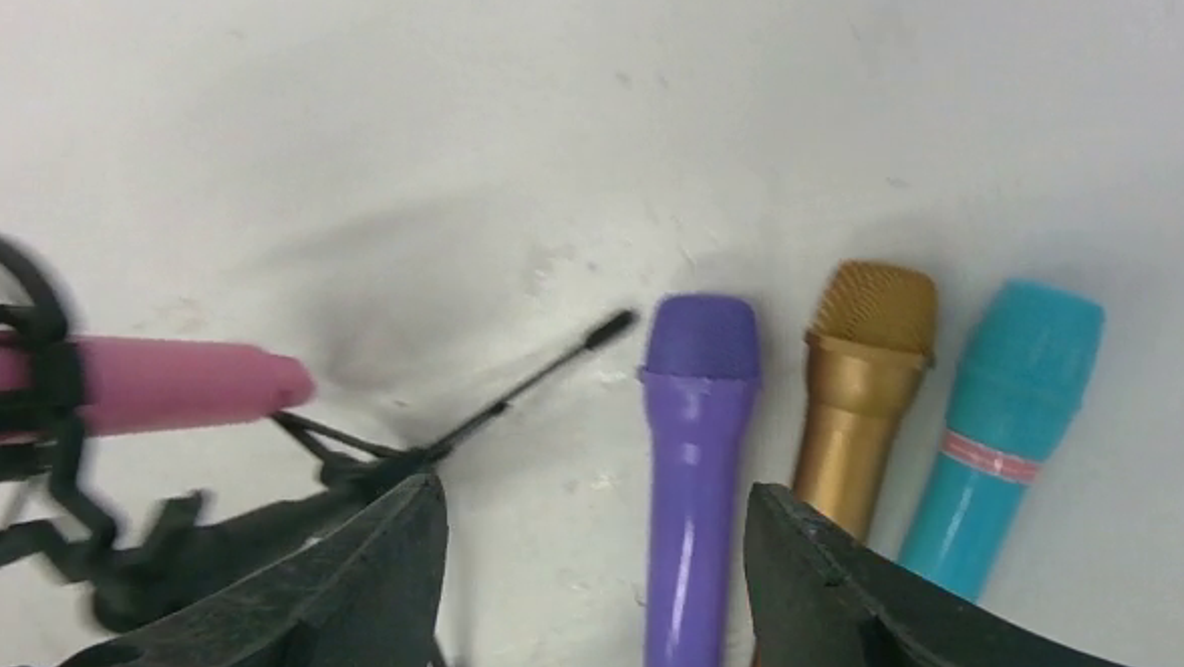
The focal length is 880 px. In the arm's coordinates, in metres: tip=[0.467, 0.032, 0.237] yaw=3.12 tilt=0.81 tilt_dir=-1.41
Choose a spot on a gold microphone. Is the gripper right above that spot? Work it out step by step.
Gold microphone: pixel (874, 327)
Going straight down, the gripper lands at: (692, 397)
Offset right in the picture ≈ 0.066 m
Offset up in the picture ≈ 0.027 m
Picture right, in the arm's axes = (cos(yaw), sin(yaw)) = (cos(3.12), sin(3.12)) = (-1.000, 0.022)
Picture up, in the arm's axes = (-sin(yaw), cos(yaw)) = (-0.022, -1.000)
Move = offset right * picture right + offset up * picture up = 0.066 * (-1.000, 0.022) + 0.027 * (-0.022, -1.000) = (-0.067, -0.026) m
New position = tip + move = (0.467, 0.032) + (-0.067, -0.026) = (0.400, 0.006) m
Distance to move = sqrt((-0.067)^2 + (-0.026)^2) = 0.072 m
Lined up (within 0.02 m)? 0.072 >= 0.02, so no
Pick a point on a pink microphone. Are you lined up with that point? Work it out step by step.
Pink microphone: pixel (168, 385)
Going straight down, the gripper lands at: (692, 397)
Offset right in the picture ≈ -0.169 m
Offset up in the picture ≈ 0.006 m
Picture right, in the arm's axes = (cos(yaw), sin(yaw)) = (cos(3.12), sin(3.12)) = (-1.000, 0.022)
Picture up, in the arm's axes = (-sin(yaw), cos(yaw)) = (-0.022, -1.000)
Move = offset right * picture right + offset up * picture up = -0.169 * (-1.000, 0.022) + 0.006 * (-0.022, -1.000) = (0.169, -0.010) m
New position = tip + move = (0.467, 0.032) + (0.169, -0.010) = (0.636, 0.022) m
Distance to move = sqrt(0.169^2 + (-0.010)^2) = 0.169 m
Lined up (within 0.02 m)? 0.169 >= 0.02, so no
